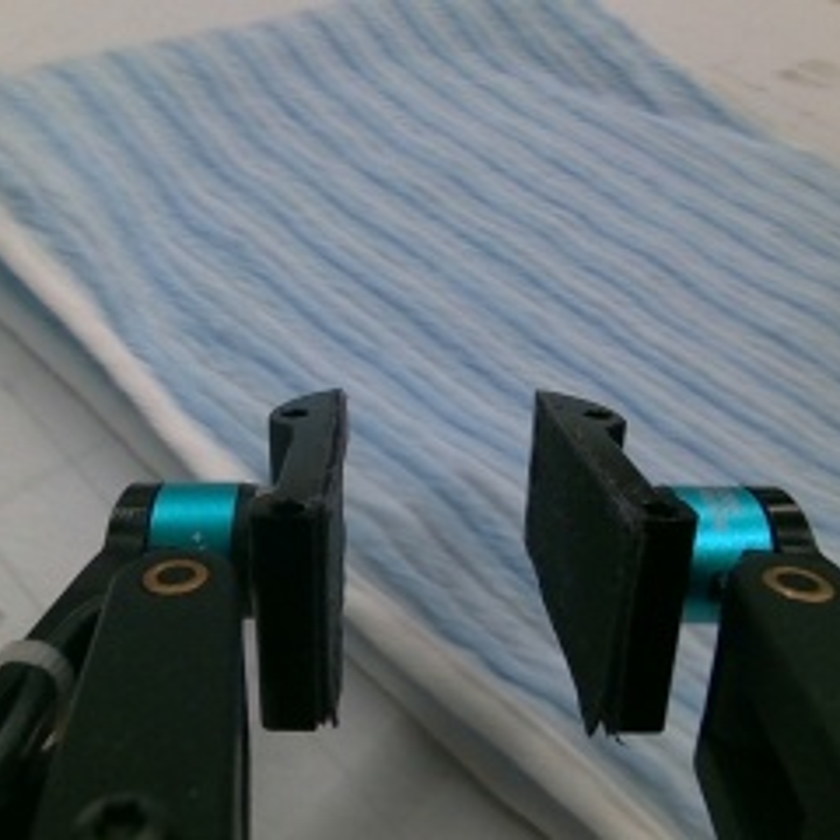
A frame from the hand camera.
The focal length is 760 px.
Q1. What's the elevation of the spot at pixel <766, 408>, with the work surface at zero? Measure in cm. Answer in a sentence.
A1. The spot at pixel <766, 408> is 0.0 cm above the work surface.

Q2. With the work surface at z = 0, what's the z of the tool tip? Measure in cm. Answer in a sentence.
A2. To bring its tips level with the work surface, the hand must descend 3.4 cm.

